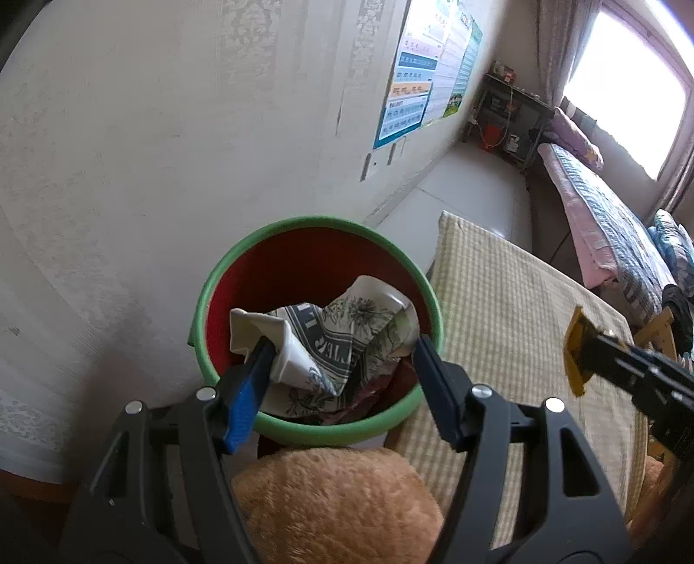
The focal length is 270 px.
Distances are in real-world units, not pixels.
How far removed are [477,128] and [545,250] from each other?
64.88 inches

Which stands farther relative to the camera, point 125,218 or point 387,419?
point 125,218

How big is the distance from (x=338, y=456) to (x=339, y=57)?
511 mm

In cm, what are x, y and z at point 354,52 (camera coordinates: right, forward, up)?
(1.5, 35.4, 38.9)

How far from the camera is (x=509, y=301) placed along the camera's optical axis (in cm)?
32.4

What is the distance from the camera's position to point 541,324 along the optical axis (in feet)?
1.02

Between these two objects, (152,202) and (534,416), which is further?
(152,202)

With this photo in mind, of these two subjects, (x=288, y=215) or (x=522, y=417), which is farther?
(x=288, y=215)

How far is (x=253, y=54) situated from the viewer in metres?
0.22

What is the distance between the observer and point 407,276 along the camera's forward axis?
0.30 metres

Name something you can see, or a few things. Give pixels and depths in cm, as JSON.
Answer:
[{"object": "crumpled printed paper", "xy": [334, 343], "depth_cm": 11.1}, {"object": "checked cushion", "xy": [512, 312], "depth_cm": 31.4}]

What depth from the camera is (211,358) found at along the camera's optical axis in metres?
0.20

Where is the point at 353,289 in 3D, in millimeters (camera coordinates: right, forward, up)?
(3, 119, -7)

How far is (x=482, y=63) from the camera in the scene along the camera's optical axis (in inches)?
51.40

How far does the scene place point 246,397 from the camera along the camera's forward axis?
3.15 inches

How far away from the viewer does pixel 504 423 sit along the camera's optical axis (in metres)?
0.06

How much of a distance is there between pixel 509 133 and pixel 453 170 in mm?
1099

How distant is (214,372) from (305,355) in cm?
12.7
